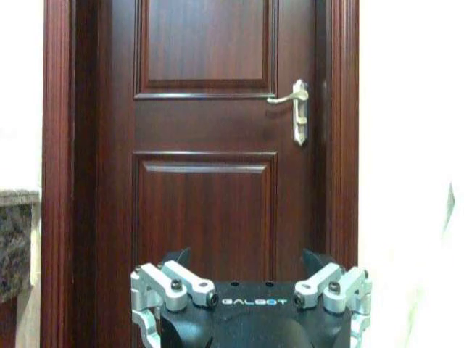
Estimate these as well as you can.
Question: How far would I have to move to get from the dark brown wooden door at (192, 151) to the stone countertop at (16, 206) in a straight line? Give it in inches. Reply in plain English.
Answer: The Euclidean distance from the dark brown wooden door at (192, 151) to the stone countertop at (16, 206) measures 17.8in.

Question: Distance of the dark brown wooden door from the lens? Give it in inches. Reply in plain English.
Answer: The camera's distance to the dark brown wooden door comes out to 28.6in.

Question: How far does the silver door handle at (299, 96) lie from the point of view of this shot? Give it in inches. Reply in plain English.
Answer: Judging by eye, the silver door handle at (299, 96) is 27.3in from the camera.

